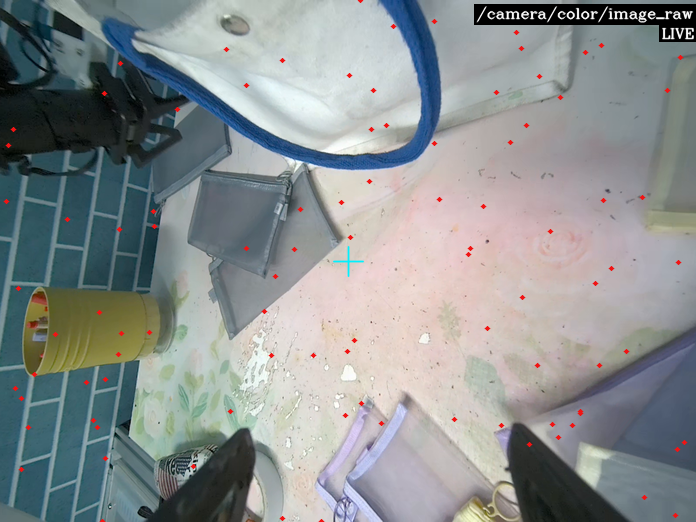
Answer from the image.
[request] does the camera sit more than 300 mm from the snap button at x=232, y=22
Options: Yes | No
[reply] No
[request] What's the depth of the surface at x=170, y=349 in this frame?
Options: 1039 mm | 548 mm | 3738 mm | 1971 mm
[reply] 548 mm
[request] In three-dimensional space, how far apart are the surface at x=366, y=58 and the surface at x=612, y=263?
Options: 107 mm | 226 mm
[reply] 226 mm
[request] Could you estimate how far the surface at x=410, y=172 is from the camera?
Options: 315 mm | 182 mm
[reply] 315 mm
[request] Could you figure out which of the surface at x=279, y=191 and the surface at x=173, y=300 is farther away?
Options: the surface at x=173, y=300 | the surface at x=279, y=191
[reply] the surface at x=173, y=300
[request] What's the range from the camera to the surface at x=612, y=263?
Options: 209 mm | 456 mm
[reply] 209 mm
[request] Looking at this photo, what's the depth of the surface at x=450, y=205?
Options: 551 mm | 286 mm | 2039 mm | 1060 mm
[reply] 286 mm
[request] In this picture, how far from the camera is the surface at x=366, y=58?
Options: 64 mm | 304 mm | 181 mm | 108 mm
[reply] 181 mm
